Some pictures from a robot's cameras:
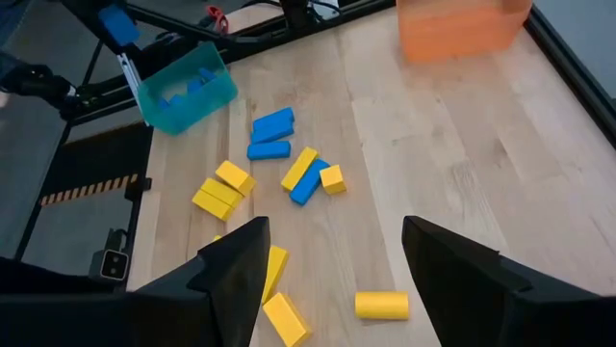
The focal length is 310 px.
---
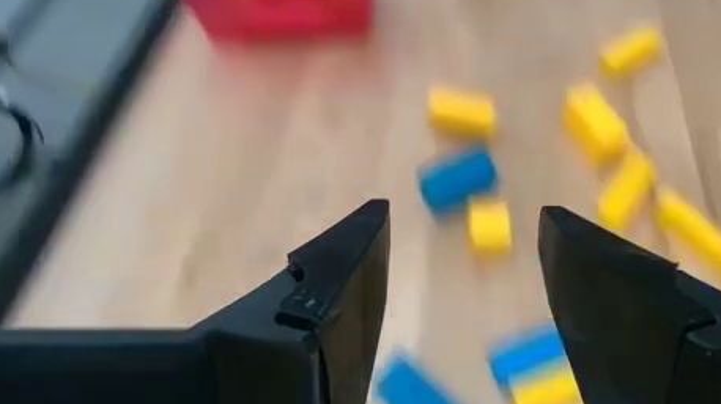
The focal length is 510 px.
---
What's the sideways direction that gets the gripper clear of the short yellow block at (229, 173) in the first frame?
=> right
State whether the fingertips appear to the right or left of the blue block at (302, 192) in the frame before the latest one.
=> right
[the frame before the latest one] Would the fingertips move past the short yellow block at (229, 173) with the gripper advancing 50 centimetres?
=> yes
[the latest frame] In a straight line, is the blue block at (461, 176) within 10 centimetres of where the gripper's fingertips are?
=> no
